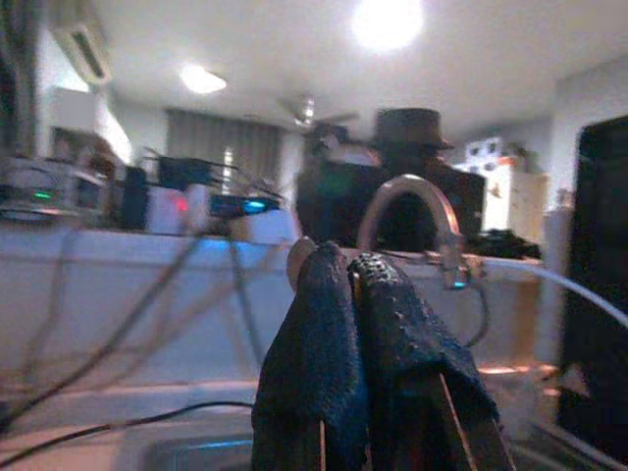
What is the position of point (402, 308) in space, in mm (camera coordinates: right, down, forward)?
(16, 13, 71)

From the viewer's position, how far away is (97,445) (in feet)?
1.402

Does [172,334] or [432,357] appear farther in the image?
[172,334]

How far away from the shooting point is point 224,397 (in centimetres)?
51.5

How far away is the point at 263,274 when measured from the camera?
20.47 inches

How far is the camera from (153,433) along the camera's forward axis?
1.501 ft

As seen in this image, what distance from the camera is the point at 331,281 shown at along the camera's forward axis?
0.076 meters

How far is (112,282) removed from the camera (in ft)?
1.501

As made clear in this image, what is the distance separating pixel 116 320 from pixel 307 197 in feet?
1.226

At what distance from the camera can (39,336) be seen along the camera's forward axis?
1.436 feet

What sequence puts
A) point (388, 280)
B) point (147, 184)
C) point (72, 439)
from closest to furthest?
point (388, 280) → point (72, 439) → point (147, 184)

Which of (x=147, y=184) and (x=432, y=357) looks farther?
(x=147, y=184)

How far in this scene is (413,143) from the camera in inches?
29.26

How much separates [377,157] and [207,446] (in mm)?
529

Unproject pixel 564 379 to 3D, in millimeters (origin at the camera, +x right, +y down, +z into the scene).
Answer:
(356, 203, 554)

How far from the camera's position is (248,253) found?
0.504 metres

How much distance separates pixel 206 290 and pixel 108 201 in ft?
0.598

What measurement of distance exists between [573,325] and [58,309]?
66.3 cm

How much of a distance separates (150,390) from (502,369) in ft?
1.848

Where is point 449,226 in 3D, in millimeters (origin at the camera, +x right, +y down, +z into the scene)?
(130, -10, 380)

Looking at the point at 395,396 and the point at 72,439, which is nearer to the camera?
the point at 395,396

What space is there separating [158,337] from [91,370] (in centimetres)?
8.3

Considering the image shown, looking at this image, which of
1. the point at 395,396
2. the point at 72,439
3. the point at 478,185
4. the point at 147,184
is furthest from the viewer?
the point at 478,185
